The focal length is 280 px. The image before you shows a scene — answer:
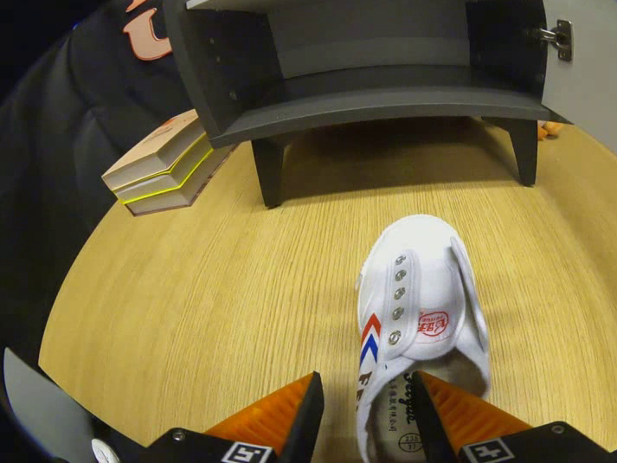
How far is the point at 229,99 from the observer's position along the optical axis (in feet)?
0.888

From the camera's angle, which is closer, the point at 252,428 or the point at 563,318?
the point at 252,428

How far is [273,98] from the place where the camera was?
0.329 meters

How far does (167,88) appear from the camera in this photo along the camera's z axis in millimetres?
636

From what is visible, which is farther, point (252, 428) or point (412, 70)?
point (412, 70)

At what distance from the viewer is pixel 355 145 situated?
0.412 meters

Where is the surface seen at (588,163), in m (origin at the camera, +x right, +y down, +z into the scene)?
(0.437, -0.154, 0.280)

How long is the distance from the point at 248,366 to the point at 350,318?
0.309 ft

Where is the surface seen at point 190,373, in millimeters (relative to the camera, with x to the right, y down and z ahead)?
(-112, 136, 206)

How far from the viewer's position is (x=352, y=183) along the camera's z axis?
338mm

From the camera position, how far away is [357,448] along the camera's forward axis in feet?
0.430

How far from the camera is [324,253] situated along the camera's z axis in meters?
0.265

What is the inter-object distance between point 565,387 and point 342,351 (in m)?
0.178

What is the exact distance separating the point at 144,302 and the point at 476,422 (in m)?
0.339

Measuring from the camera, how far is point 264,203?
33.5cm

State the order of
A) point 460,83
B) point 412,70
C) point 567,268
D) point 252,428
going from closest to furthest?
point 252,428 < point 567,268 < point 460,83 < point 412,70

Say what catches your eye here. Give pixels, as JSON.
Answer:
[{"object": "white canvas shoe", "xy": [422, 321]}, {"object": "shoe cabinet", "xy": [369, 44]}]

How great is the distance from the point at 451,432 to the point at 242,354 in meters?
0.179
